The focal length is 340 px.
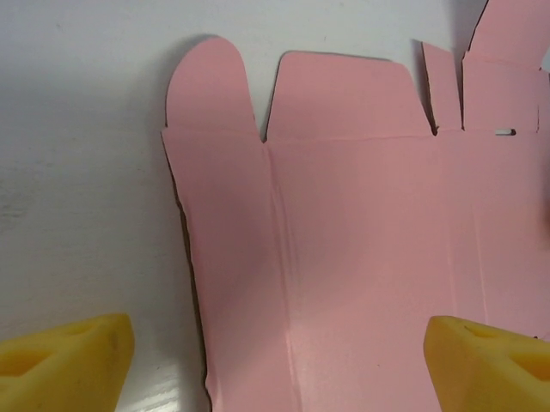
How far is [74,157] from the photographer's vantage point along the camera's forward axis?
9.1cm

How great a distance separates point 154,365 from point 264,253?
0.161ft

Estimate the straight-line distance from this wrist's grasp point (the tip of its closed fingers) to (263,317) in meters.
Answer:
0.027

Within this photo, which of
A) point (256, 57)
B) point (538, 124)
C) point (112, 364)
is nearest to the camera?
point (112, 364)

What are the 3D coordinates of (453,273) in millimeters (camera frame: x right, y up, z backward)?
(99, -37, -183)

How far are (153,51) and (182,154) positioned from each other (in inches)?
1.29

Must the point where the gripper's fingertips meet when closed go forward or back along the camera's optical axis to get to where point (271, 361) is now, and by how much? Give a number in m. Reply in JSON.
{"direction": "forward", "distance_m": 0.027}

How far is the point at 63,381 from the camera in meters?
0.067

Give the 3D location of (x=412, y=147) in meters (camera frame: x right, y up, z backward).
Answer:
(0.070, 0.029, -0.168)

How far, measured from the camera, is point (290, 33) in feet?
0.429

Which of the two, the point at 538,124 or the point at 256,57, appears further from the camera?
the point at 538,124

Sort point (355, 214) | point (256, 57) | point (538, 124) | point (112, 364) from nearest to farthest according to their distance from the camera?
point (112, 364)
point (256, 57)
point (355, 214)
point (538, 124)

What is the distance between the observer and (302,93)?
133 millimetres

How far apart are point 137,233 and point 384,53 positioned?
0.138 m

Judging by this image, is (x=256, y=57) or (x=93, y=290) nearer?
(x=93, y=290)

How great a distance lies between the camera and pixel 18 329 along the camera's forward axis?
8.3cm

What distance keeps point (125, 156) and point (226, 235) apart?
0.040 m

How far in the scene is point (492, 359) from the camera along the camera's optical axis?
6.5 cm

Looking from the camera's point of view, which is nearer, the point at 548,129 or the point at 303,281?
the point at 303,281

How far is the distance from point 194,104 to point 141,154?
0.080ft

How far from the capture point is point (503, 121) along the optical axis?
221mm

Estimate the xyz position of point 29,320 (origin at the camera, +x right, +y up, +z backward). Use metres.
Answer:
(-0.061, -0.029, -0.084)

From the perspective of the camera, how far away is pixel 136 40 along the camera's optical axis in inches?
3.95

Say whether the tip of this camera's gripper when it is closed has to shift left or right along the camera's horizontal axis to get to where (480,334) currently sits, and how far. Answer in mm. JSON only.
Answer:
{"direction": "right", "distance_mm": 46}

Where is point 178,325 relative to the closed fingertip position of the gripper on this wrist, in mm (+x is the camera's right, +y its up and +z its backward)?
(-31, -2, -11)

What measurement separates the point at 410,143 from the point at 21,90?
15.6cm

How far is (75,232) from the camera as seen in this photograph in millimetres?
90
